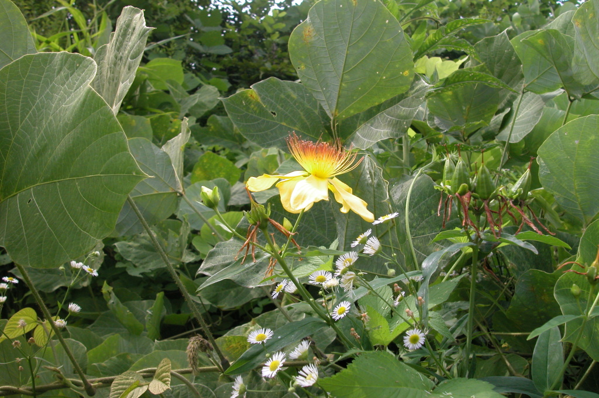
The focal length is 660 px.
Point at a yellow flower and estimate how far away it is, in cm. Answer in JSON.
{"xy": [315, 177], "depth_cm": 32.6}
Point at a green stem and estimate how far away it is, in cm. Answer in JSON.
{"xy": [178, 283], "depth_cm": 36.9}
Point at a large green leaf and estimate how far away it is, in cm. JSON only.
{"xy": [276, 113], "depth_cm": 41.6}
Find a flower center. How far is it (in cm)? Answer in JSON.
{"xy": [322, 157], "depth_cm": 34.8}
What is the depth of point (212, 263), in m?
0.376
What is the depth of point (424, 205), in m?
0.367
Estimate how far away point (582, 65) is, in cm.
38.5
